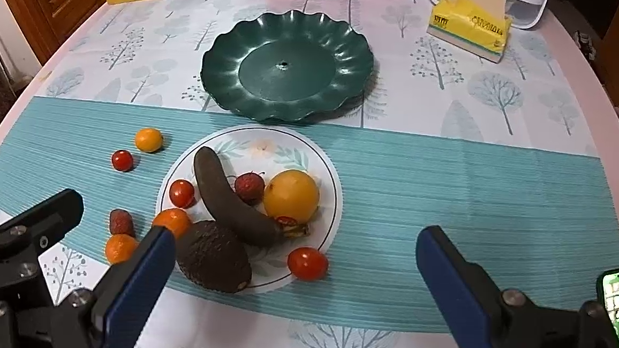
**After the tomato located at 307,263 and the avocado trade places, the tomato located at 307,263 ends up on which side of where it started in the image, left or right? Format: JSON**
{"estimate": "left"}

**From the camera's view, which side of the tomato located at 307,263 should I push, left or right, to slide it away from the avocado? Format: JSON**
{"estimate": "left"}

**If a scanner read this picture from top to bottom, which of the dark banana or the avocado would get scanned last? Format: JSON**
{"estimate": "the avocado"}

